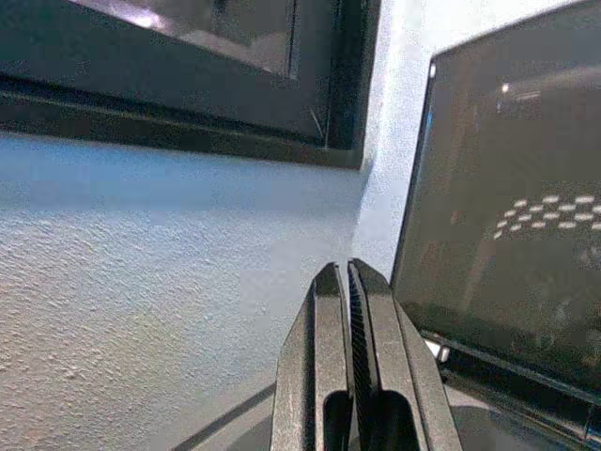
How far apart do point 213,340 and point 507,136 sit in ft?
1.172

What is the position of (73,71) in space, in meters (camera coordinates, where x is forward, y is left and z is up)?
(0.288, 0.173, 0.114)

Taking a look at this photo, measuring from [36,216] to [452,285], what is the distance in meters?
0.336

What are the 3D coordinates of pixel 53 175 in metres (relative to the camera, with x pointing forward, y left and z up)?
(0.272, 0.178, 0.033)

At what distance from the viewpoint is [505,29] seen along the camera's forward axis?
324 mm

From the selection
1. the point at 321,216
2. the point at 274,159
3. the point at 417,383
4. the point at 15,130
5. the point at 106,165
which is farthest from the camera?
the point at 321,216

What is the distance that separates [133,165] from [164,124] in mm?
45

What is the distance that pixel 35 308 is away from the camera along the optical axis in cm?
28.4

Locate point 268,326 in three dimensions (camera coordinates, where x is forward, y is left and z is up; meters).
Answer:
(0.494, 0.042, -0.137)

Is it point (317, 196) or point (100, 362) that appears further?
point (317, 196)

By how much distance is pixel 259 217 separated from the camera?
1.457ft

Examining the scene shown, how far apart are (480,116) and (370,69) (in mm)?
249

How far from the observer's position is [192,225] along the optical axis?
37.7 centimetres

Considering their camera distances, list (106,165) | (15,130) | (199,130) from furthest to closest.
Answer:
(199,130), (106,165), (15,130)

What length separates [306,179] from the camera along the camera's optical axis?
1.610 feet

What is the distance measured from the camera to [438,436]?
6.4 centimetres

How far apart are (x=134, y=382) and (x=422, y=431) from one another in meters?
0.368

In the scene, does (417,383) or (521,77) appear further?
(521,77)

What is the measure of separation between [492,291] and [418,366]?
0.925 feet

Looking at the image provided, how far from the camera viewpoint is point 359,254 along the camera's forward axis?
0.604 m

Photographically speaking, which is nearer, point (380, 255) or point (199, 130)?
point (199, 130)

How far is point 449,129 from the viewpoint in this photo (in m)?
0.343

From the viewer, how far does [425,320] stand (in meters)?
0.352
